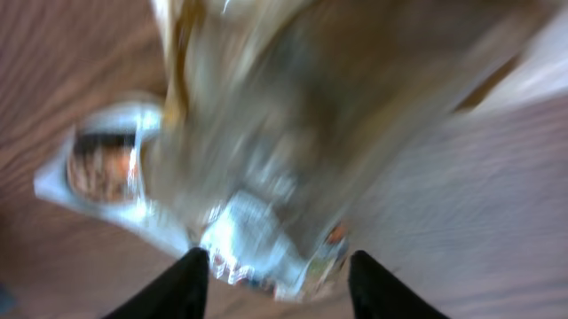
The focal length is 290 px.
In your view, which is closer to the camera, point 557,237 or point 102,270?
point 557,237

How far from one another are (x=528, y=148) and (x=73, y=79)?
0.203 meters

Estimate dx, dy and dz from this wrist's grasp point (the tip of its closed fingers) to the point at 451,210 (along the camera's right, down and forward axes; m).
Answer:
(0.071, -0.013, 0.024)

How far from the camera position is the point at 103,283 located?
0.240 metres

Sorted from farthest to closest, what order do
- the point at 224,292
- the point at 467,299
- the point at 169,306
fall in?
the point at 224,292 > the point at 467,299 > the point at 169,306

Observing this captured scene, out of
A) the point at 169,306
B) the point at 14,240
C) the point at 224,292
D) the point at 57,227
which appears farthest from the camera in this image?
the point at 14,240

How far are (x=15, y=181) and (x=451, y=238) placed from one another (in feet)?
0.921

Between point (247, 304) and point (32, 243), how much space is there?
0.200 meters

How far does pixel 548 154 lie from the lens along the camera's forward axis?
0.099 metres

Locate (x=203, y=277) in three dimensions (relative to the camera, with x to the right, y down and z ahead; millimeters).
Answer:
(-24, 37, 89)

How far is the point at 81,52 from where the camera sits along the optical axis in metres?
0.138

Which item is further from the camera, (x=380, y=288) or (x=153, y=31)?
(x=153, y=31)

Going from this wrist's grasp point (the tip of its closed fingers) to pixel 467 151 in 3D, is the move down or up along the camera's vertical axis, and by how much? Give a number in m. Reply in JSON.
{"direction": "up", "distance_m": 0.038}

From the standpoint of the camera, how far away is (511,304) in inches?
5.12

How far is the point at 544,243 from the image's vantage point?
4.44 inches

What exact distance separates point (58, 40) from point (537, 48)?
0.641ft

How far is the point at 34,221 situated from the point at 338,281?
0.782ft

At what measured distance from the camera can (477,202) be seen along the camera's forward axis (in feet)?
0.373

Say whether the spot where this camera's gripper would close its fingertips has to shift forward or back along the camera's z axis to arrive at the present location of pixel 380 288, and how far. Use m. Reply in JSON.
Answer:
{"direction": "back", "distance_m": 0.028}

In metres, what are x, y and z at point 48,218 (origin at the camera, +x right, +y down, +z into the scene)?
(-0.178, 0.046, 0.218)

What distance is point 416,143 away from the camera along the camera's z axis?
111 mm

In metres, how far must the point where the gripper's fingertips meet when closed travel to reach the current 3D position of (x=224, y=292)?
0.120

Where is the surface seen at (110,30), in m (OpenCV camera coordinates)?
(-0.077, -0.057, 0.128)

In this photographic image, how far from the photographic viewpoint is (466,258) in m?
0.126

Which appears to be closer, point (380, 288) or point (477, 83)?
point (380, 288)

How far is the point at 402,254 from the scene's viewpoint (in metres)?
0.136

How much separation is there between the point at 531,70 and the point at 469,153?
0.105 feet
